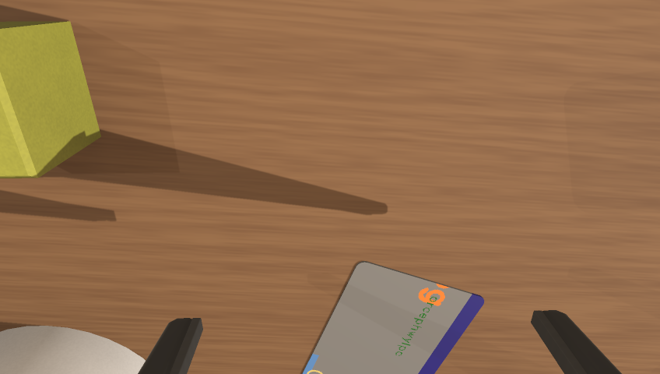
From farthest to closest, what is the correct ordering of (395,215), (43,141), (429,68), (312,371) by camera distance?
1. (312,371)
2. (395,215)
3. (429,68)
4. (43,141)

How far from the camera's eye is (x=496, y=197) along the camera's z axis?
0.442 ft

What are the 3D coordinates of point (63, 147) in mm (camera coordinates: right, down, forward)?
(-69, -10, 103)

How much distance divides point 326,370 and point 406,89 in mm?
121

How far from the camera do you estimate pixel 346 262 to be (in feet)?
0.476

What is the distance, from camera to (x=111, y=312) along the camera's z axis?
0.501 ft

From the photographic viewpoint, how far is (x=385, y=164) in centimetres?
12.8

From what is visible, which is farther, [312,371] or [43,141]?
[312,371]

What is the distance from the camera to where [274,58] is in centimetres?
11.3

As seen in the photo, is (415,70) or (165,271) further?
(165,271)

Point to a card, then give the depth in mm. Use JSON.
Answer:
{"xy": [391, 324], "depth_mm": 158}

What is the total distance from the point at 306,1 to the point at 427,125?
0.167ft

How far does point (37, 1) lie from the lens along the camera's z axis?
0.345 ft

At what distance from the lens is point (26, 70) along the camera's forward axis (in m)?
0.090

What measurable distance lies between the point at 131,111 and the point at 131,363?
10.4cm

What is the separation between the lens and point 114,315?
0.503ft

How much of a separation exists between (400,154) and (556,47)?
5.4 centimetres

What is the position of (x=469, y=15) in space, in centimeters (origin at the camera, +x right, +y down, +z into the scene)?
(3.9, -4.7, 10.9)
